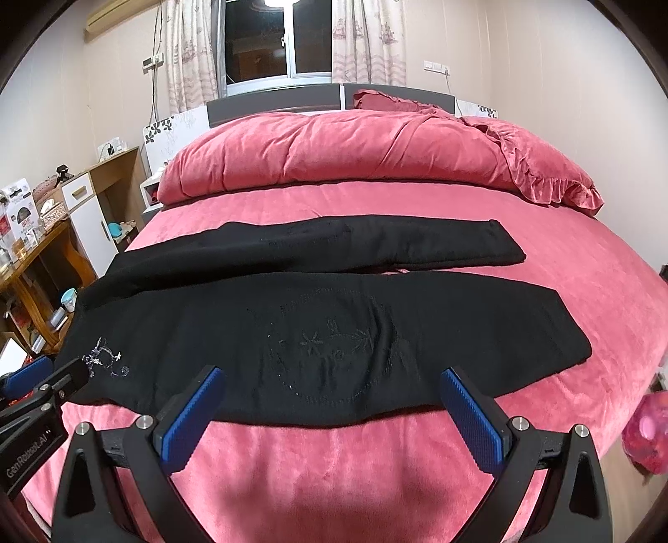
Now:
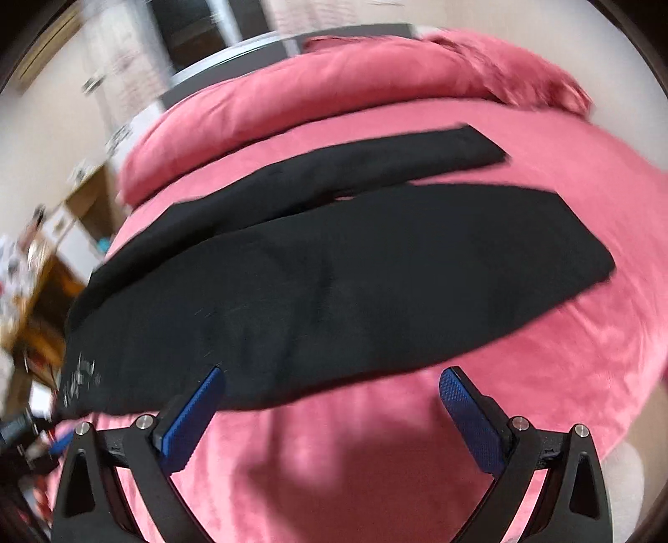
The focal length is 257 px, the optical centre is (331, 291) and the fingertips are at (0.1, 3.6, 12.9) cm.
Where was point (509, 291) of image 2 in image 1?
[514, 363]
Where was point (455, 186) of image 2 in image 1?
[483, 277]
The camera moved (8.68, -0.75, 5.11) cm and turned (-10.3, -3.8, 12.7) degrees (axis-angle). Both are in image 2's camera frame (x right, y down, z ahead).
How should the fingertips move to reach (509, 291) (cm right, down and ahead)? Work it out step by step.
Match in image 1: (514, 363)
Lens distortion: too large to triangulate
Depth ≈ 16.3 cm
Right of the camera ≈ 13.6 cm
Down from the camera ≈ 0.0 cm
From the fingertips = (right, down, depth) - fingertips = (13.6, 0.0, 16.3) - (0.1, 3.6, 12.9) = (13.5, -3.6, 3.4) cm
Between the fingers? no
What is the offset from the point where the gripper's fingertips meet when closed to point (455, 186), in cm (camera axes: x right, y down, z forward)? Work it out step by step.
Match in image 1: (483, 277)
Lens distortion: too large to triangulate
Depth ≈ 24.0 cm
Right of the camera ≈ 13.4 cm
Down from the camera ≈ -11.4 cm
From the fingertips = (right, down, depth) - fingertips = (13.4, -11.4, 24.0) - (0.1, 3.6, 12.9) = (13.3, -15.0, 11.1) cm
Between the fingers? no
